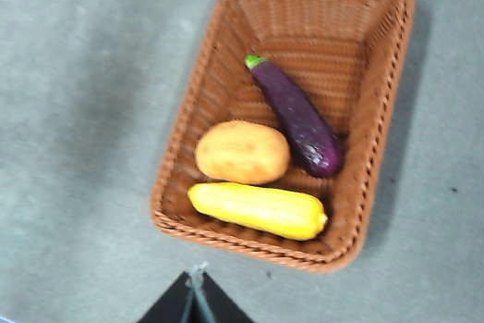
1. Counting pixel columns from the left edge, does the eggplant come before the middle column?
No
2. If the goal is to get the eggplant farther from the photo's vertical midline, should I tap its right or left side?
Left
